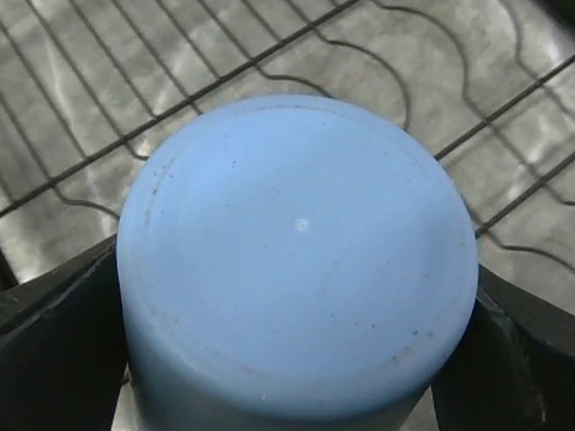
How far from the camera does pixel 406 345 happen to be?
0.286ft

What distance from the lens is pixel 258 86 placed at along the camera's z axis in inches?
11.10

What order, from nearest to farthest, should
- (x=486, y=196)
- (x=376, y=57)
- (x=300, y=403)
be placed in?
(x=300, y=403) < (x=486, y=196) < (x=376, y=57)

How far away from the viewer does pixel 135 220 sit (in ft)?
0.315

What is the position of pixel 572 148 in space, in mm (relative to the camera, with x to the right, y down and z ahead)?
(142, -33, 270)

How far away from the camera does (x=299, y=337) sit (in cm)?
8.7

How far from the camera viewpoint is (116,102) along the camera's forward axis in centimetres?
28.0

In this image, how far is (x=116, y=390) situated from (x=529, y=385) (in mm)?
93

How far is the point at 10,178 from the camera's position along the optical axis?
0.268 metres

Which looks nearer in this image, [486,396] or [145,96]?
[486,396]

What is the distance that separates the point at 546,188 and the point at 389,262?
0.664 feet

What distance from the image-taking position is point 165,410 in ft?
0.338

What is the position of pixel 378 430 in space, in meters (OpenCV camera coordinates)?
(0.016, 0.037, 0.097)

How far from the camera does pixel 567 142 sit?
27.0 centimetres

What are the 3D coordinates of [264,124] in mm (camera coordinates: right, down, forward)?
(-4, -17, 104)

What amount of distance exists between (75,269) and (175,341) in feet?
0.136

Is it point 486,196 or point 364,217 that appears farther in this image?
point 486,196

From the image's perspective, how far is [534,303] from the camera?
0.096 m

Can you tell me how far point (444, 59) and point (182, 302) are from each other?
0.241 meters

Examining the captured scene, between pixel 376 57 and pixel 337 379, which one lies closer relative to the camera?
pixel 337 379

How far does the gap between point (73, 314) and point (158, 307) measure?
0.028 meters

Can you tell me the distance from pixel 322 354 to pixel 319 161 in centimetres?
3.4

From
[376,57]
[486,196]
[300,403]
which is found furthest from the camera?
[376,57]
